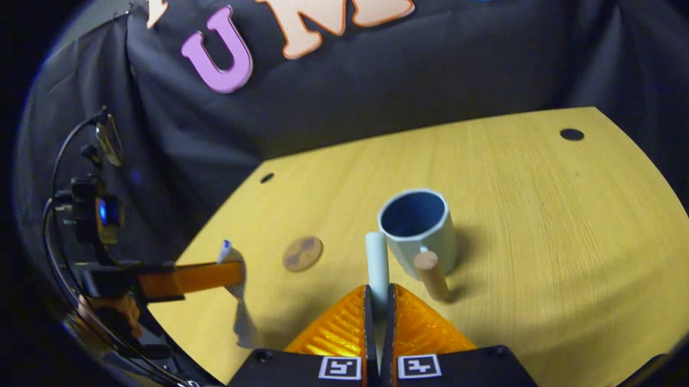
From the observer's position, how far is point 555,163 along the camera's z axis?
0.323 meters

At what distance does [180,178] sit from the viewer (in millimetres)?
895

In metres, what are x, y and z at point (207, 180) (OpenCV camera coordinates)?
(-0.600, -0.055, 0.953)

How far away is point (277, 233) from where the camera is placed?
0.516 meters

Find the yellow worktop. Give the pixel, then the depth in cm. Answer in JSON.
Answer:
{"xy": [564, 239], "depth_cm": 22.2}

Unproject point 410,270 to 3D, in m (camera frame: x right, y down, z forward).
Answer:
(0.080, 0.111, 0.289)

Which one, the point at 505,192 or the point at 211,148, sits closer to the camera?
the point at 505,192

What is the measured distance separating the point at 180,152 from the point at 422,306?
1103 mm

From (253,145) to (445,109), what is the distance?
64.9 centimetres

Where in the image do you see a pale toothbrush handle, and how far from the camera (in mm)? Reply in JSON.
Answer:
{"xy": [375, 262], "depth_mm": 140}

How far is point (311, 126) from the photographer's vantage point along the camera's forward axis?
0.729 meters

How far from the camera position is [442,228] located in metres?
0.232

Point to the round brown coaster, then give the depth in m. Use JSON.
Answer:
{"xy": [303, 253], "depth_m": 0.433}

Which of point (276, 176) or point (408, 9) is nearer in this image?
point (408, 9)

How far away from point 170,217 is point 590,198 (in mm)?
1199

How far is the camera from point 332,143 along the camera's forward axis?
2.501ft

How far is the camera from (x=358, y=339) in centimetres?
8.8

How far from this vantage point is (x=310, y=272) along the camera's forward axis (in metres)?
0.389

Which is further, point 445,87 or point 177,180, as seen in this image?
point 177,180

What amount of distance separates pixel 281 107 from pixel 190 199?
2.091ft
